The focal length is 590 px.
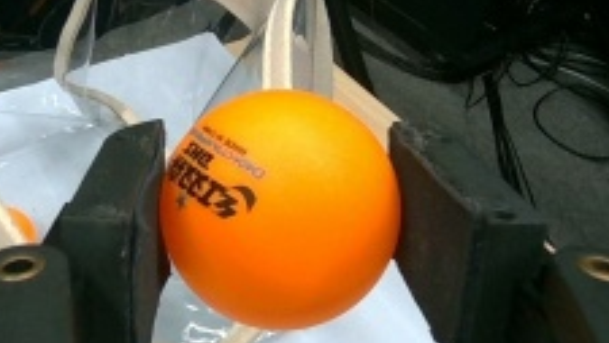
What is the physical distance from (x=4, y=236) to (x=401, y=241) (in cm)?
9.1

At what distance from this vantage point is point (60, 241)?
71mm

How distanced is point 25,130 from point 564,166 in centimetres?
135.7

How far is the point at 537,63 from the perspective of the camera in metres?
1.779

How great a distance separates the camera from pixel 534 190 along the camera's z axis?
140.7 centimetres

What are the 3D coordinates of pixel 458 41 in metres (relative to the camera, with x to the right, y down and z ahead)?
(0.397, -0.342, 1.583)

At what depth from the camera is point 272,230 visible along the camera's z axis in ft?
0.281

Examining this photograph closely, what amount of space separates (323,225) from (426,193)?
16mm

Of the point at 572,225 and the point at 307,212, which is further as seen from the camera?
the point at 572,225

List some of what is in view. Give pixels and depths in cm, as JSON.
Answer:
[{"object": "orange ball", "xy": [280, 209], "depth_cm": 8.6}]

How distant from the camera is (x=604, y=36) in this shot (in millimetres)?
1751

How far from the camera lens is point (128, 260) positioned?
0.073m

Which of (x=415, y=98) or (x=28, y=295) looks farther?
(x=415, y=98)

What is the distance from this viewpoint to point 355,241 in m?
0.089

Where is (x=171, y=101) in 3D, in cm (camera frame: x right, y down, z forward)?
(-10.3, -5.4, 44.4)

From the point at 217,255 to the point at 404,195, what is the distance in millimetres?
32

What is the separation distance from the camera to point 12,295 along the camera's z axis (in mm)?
61

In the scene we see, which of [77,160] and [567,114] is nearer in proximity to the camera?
[77,160]
